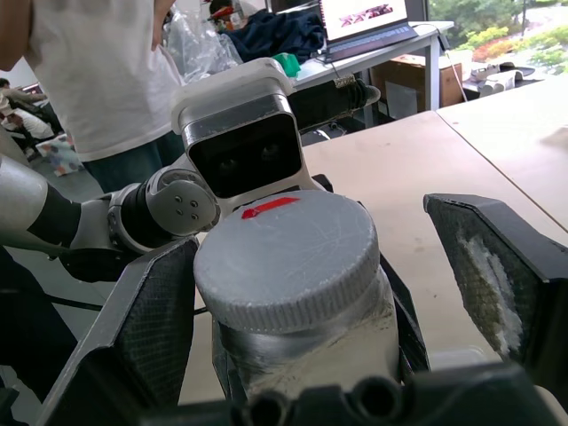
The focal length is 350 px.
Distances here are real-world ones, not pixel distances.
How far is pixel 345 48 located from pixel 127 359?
56.16 inches

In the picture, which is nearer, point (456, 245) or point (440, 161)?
point (456, 245)

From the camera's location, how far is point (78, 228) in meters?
0.296

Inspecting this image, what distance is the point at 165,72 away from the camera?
3.275ft

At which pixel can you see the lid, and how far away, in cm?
(288,257), 7.7 cm

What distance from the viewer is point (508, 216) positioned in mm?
72

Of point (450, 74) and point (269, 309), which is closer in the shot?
point (269, 309)

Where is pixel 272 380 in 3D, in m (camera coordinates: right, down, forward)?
(-0.001, 0.038, 0.079)

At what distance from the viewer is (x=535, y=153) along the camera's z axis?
41.5 cm

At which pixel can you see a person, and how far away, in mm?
(90, 72), 918 mm

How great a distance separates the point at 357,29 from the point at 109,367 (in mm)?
1497

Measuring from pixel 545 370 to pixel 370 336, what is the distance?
0.032 metres

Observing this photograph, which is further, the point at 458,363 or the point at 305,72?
the point at 305,72

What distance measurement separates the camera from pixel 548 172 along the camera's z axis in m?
0.381

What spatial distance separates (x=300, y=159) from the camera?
138 millimetres

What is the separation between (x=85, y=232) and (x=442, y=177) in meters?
0.402

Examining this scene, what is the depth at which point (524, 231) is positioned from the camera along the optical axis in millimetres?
67

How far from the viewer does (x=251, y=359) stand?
7.9 centimetres

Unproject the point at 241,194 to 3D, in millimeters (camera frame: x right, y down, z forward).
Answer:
(-15, -7, 142)
